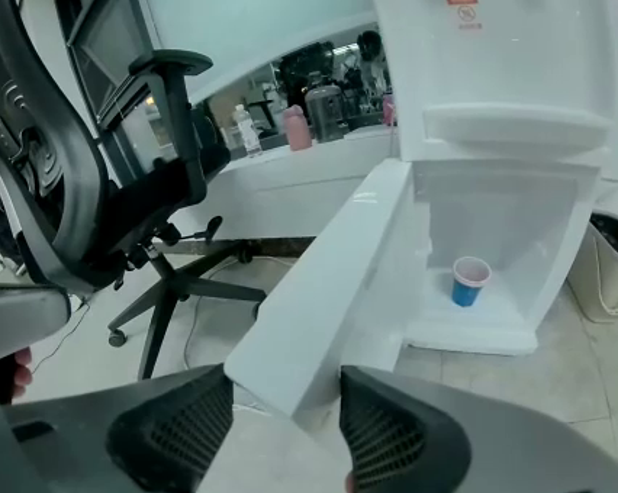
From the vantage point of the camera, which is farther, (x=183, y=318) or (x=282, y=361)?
(x=183, y=318)

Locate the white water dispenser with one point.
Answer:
(493, 51)

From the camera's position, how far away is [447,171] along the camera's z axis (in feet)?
0.795

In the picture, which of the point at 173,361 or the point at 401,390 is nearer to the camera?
the point at 401,390

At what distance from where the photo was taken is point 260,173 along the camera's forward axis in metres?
0.681

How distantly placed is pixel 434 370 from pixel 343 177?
1.692 feet

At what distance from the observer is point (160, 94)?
0.360 m

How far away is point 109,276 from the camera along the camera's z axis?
345 millimetres

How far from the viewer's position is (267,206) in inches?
29.42

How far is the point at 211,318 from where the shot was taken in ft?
2.156

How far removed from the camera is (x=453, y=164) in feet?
0.761

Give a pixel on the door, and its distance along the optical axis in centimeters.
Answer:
(328, 284), 11.1 centimeters

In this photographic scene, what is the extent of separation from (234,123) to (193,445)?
1.279m

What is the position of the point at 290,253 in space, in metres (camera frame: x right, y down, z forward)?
(-0.069, 0.025, 0.830)

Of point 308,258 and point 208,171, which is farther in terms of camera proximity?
point 208,171

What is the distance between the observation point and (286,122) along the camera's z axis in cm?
64.3

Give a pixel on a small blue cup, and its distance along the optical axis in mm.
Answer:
[469, 282], 355 mm

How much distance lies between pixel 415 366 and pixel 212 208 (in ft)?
2.821

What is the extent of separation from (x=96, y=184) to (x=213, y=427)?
37.7 centimetres

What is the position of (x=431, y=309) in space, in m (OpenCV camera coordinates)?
(0.255, 0.128, 0.417)
